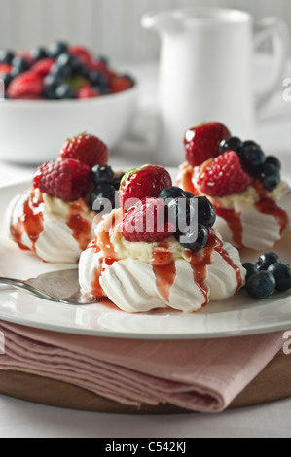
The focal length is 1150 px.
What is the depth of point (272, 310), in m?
0.545
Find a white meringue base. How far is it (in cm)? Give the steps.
Pixel: (143, 282)
Endpoints: (79, 280), (242, 284)
Size in pixels = sqrt((242 - 79)^2 + (284 - 280)^2) = 163 px
Physical size: about 8.0 cm
Distance from the camera = focal length * physical size / size in pixels = 1150 * 8.0 / 163 = 56.4 cm
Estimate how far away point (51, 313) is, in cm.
54.1
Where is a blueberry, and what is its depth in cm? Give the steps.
Pixel: (205, 212)
Endpoints: (201, 196), (209, 226)
Size in pixels = sqrt((209 - 201)^2 + (226 - 196)^2) = 31 px
Physical size: about 1.5 cm
Distance from the camera = focal length * physical size / size in pixels = 1150 * 1.5 / 31 = 55.6 cm
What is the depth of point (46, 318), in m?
0.532
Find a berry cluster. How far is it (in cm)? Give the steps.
Pixel: (163, 209)
Endpoints: (120, 186), (208, 234)
Size in pixels = sqrt((208 - 120)^2 + (234 - 186)^2) = 100 px
Physical size: about 4.9 cm
Distance from the camera = focal length * physical size / size in pixels = 1150 * 4.9 / 100 = 56.4 cm
